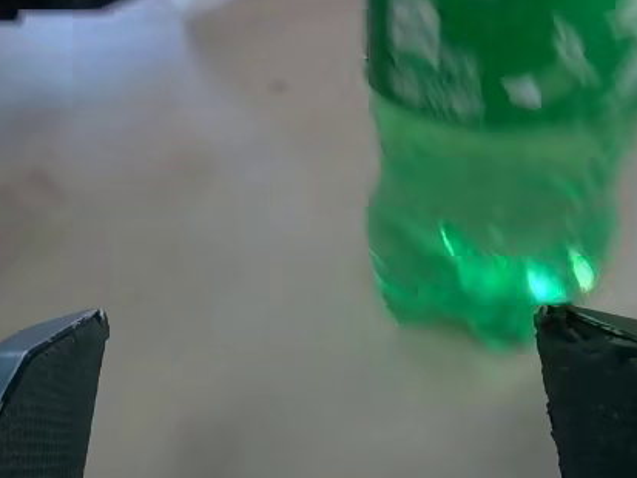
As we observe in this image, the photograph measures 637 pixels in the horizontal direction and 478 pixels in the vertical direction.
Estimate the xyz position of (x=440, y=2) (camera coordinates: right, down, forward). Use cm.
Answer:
(2.1, -4.0, 10.9)

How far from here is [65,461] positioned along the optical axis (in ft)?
0.250

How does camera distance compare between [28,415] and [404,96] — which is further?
[404,96]

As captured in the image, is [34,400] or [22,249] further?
[22,249]

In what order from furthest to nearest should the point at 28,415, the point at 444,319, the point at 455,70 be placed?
the point at 444,319, the point at 455,70, the point at 28,415

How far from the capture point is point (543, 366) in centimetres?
9.9

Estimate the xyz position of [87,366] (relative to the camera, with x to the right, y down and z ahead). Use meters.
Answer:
(-0.035, 0.019, 0.089)

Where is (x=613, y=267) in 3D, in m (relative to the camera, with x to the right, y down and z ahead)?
(0.077, 0.008, 0.167)

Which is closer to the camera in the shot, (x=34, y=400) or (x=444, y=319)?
(x=34, y=400)

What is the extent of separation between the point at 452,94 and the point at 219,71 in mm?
201

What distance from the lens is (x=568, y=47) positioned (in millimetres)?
106

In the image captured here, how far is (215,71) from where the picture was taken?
0.297m

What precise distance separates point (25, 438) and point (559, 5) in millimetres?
100

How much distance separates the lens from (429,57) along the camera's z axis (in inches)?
4.56

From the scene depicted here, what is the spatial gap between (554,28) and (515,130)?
19 millimetres

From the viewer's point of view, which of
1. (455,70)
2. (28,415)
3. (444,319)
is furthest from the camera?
(444,319)

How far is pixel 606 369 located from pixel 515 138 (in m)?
0.052

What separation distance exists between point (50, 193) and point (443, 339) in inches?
6.28

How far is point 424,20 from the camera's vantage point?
0.370 ft

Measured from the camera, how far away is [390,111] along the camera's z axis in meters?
0.133

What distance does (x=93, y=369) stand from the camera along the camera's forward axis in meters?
0.092

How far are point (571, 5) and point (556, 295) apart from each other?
71 millimetres

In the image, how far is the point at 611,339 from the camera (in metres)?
0.082
